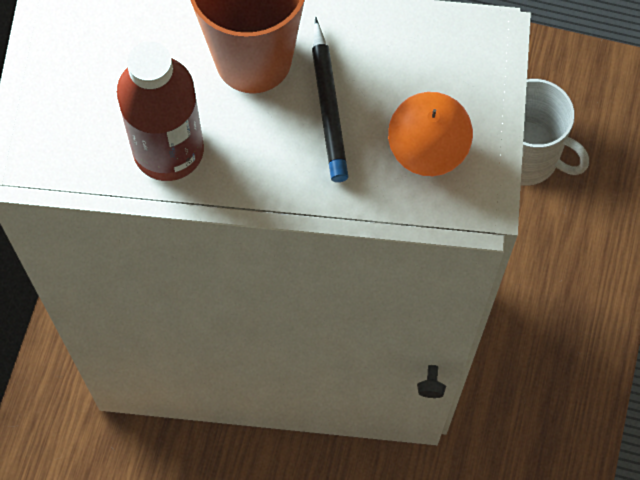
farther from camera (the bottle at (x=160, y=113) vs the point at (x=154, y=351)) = The point at (x=154, y=351)
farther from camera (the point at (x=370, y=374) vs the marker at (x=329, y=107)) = The point at (x=370, y=374)
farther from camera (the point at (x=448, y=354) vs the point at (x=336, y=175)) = The point at (x=448, y=354)
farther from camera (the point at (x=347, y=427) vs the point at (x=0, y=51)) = The point at (x=0, y=51)
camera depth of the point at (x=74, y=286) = 4.2ft
